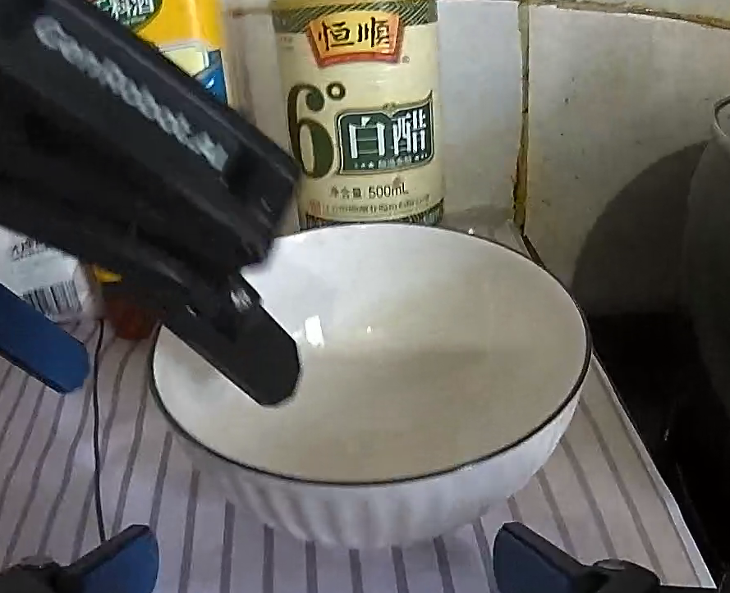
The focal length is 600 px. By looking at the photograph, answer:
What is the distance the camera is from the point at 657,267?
1.148 ft

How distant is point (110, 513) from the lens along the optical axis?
17.9cm

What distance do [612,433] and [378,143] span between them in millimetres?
138

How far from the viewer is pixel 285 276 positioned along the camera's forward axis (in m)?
0.206

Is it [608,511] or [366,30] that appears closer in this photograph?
[608,511]

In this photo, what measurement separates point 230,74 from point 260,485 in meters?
0.170

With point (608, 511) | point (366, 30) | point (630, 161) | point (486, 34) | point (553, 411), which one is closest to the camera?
point (553, 411)

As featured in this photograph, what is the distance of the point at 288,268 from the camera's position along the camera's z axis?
0.680 feet

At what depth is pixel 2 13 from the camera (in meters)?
0.071

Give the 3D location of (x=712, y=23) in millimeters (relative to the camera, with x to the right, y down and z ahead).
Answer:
(193, -160, 277)

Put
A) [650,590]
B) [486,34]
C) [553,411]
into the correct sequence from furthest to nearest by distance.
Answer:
[486,34] → [553,411] → [650,590]

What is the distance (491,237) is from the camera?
1.051ft

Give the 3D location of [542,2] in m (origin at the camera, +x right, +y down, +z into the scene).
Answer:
(0.089, -0.151, 0.273)

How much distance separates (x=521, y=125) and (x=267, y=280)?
0.176m

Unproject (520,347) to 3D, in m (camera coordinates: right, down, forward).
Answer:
(0.045, 0.014, 0.174)

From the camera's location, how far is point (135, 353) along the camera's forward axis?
0.255m

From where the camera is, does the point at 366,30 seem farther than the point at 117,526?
Yes

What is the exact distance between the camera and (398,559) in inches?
6.41

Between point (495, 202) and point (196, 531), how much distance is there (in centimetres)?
23.4

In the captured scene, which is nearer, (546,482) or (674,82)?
(546,482)

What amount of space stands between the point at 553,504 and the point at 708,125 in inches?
10.06

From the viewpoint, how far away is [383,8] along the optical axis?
0.681ft

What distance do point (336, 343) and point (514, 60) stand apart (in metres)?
0.181
